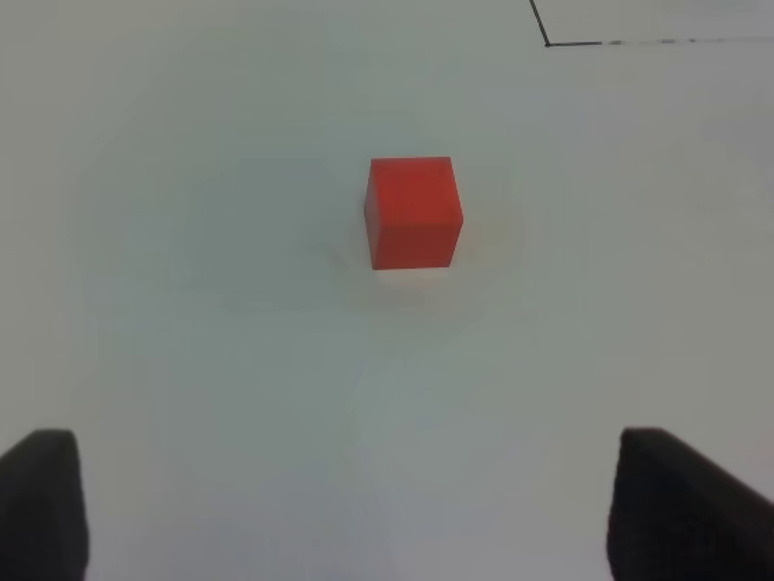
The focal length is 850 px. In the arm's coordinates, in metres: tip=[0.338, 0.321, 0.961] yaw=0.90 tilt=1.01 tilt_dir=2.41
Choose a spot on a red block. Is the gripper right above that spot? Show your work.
Red block: pixel (414, 210)
Spot straight below the gripper: below the image
Offset right in the image ≈ 0.053 m
Offset up in the image ≈ 0.190 m
Image right, in the arm's axes = (cos(yaw), sin(yaw)) = (cos(0.90), sin(0.90)) = (0.622, 0.783)
Image up, in the arm's axes = (-sin(yaw), cos(yaw)) = (-0.783, 0.622)
Move = offset right * image right + offset up * image up = 0.053 * (0.622, 0.783) + 0.190 * (-0.783, 0.622) = (-0.116, 0.160) m
Target = tip + move = (0.338, 0.321) + (-0.116, 0.160) = (0.222, 0.481) m
Distance to move = sqrt((-0.116)^2 + 0.160^2) = 0.198 m
Lined up (within 0.02 m)? 0.198 >= 0.02, so no
